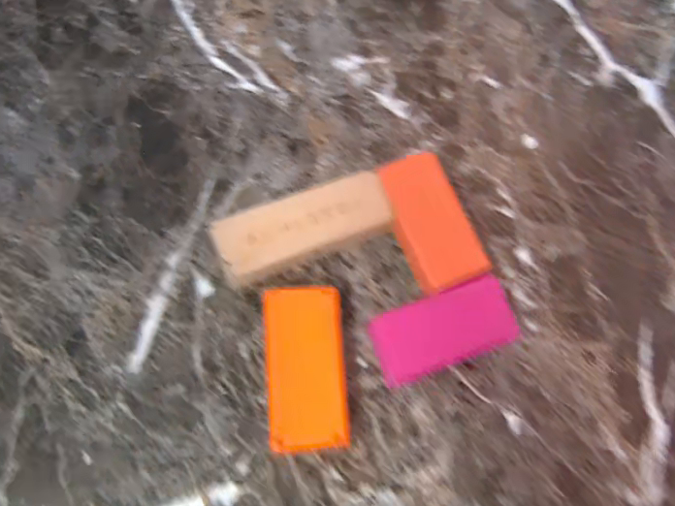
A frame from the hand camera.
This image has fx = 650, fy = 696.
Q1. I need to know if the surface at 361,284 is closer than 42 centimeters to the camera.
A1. Yes

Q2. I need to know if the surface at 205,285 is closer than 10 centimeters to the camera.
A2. No

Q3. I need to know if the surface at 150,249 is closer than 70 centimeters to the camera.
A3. Yes

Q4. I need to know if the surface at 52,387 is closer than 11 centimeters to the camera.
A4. No

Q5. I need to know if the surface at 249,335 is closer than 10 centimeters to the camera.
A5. No

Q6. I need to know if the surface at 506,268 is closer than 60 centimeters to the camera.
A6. Yes

